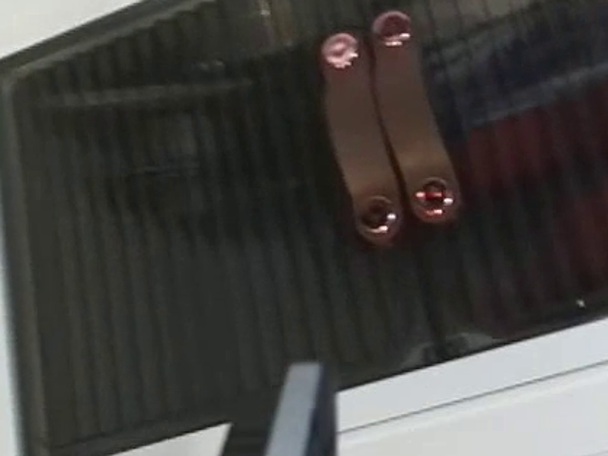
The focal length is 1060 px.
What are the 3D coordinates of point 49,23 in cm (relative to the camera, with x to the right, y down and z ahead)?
(-12.0, -9.8, 53.6)

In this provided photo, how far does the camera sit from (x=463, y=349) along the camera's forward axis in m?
0.40

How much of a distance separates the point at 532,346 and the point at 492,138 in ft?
0.29

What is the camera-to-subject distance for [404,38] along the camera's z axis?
17.58 inches

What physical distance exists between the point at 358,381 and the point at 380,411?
0.059 feet

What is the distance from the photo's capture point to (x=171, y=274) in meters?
0.47

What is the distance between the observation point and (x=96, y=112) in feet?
1.68

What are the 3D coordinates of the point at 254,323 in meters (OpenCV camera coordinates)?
(-0.020, 0.040, 0.445)

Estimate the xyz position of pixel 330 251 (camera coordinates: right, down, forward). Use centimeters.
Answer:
(1.2, 1.0, 43.8)

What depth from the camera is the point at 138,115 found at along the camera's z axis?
501 mm

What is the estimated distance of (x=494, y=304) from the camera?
0.40m

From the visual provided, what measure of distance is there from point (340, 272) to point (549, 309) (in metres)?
0.09

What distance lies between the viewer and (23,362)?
0.50m

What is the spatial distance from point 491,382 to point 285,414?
0.825 ft

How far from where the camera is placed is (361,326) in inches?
16.54

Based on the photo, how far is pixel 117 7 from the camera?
1.709ft
